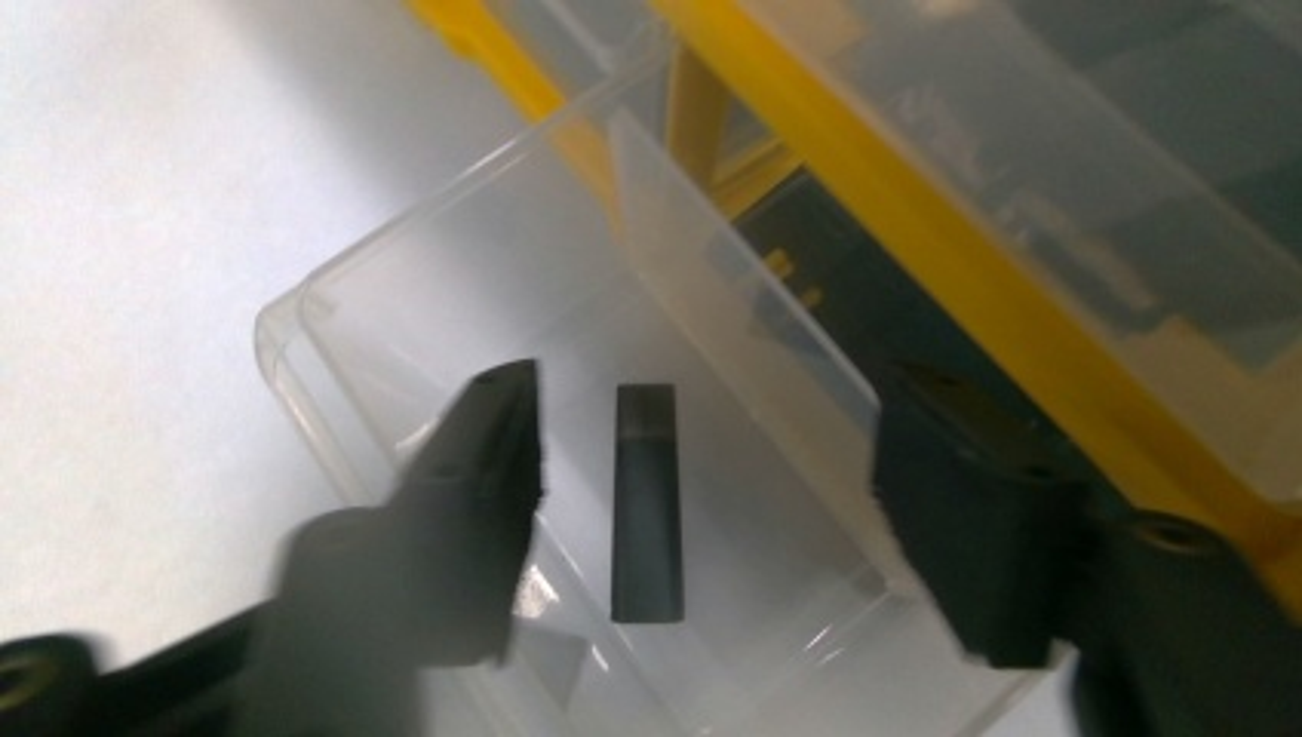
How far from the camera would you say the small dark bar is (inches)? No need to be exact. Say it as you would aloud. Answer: seven inches
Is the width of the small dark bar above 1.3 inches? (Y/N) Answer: N
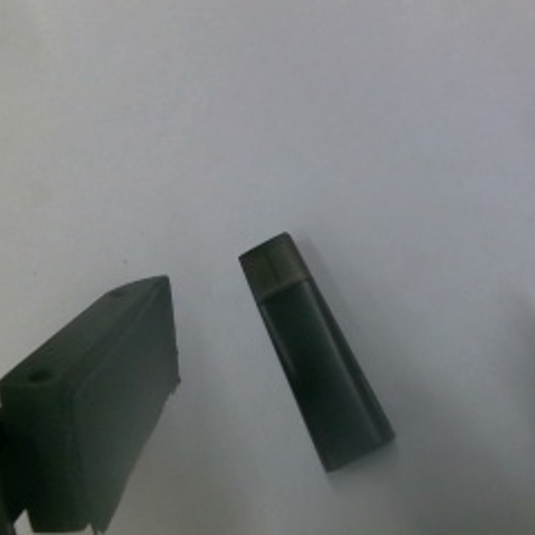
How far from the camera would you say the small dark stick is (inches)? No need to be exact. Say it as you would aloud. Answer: five inches
